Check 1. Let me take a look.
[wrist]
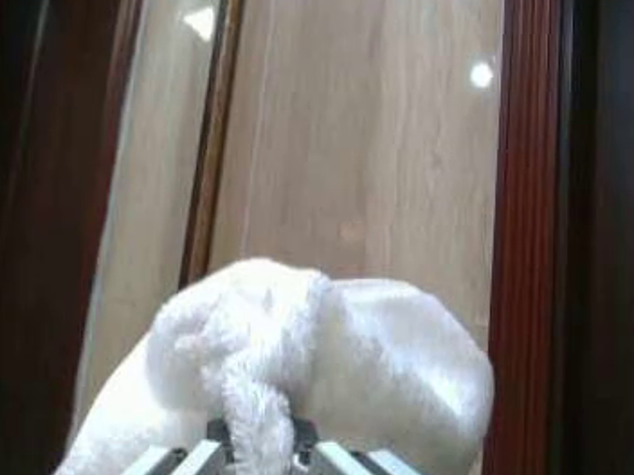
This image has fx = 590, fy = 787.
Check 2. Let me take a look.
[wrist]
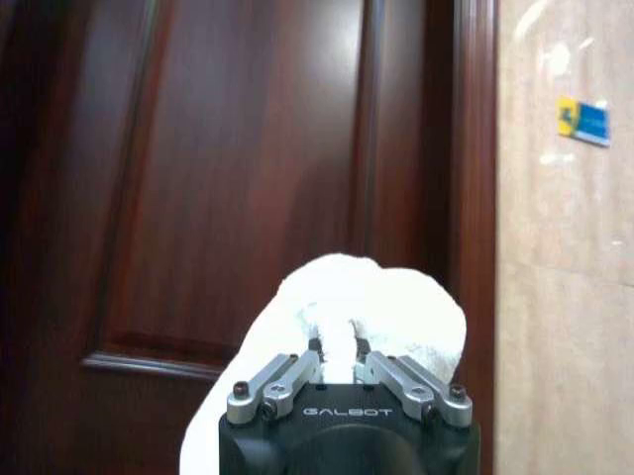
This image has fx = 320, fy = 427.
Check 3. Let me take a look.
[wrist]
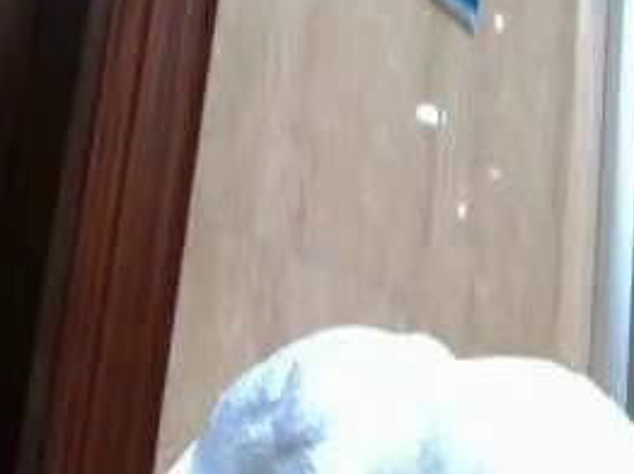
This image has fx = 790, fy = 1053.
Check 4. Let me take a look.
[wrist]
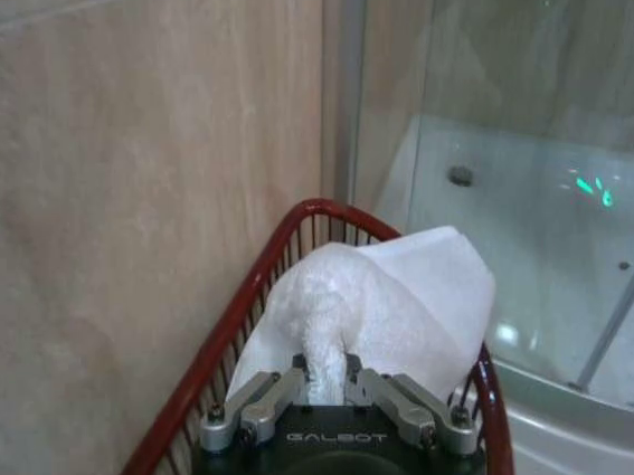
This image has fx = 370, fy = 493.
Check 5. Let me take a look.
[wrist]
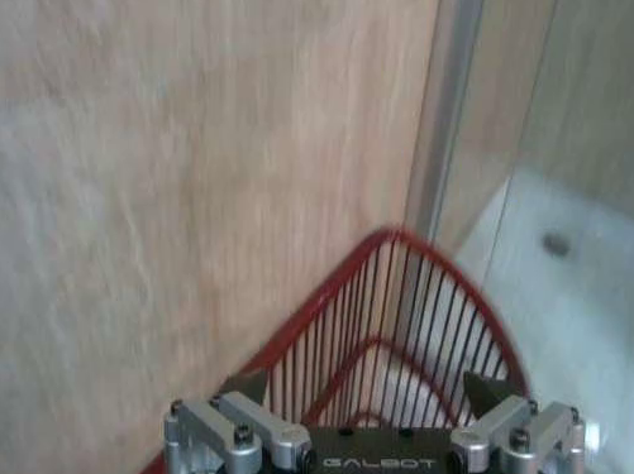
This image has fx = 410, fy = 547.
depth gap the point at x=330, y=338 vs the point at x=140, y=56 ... 26.7 cm
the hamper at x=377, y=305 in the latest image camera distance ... 56.0 cm
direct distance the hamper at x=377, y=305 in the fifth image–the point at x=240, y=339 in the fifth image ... 24.2 cm
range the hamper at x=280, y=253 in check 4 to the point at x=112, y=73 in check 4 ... 21.6 cm
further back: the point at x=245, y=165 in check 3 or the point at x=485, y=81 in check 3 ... the point at x=485, y=81 in check 3
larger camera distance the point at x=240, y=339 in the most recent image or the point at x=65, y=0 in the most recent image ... the point at x=240, y=339 in the most recent image
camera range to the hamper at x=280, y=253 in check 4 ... 37.6 cm
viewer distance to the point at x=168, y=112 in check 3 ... 49.5 cm
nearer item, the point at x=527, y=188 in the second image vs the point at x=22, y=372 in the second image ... the point at x=22, y=372 in the second image
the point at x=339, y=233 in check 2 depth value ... 60.1 cm
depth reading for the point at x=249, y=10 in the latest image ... 26.5 cm
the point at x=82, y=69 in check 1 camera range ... 139.0 cm
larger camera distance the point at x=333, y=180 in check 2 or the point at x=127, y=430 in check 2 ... the point at x=333, y=180 in check 2
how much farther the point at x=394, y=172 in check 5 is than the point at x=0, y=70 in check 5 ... 34.5 cm
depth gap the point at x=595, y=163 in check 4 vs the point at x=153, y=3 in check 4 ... 18.7 cm
